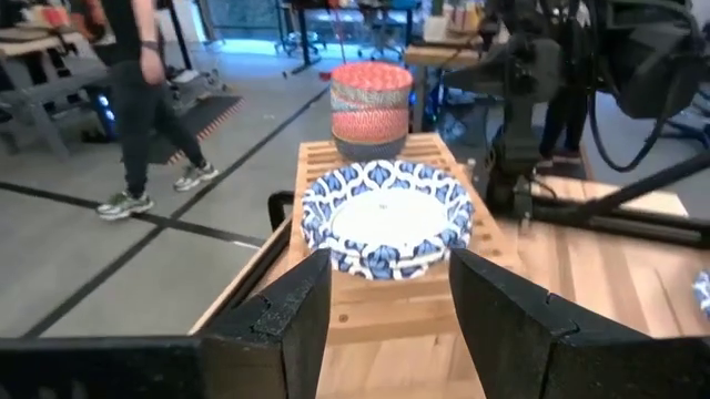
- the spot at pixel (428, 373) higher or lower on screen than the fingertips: lower
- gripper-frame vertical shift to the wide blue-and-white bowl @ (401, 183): down by 7.9cm
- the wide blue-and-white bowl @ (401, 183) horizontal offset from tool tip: right by 4.3cm
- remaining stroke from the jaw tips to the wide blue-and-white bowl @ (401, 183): 34.7cm
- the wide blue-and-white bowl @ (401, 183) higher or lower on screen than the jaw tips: higher
